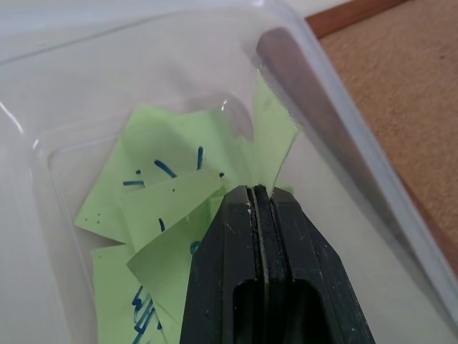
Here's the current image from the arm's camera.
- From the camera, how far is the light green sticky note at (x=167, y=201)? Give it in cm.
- Around 12.7 centimetres.
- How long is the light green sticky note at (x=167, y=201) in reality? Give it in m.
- I make the light green sticky note at (x=167, y=201) about 0.044 metres.
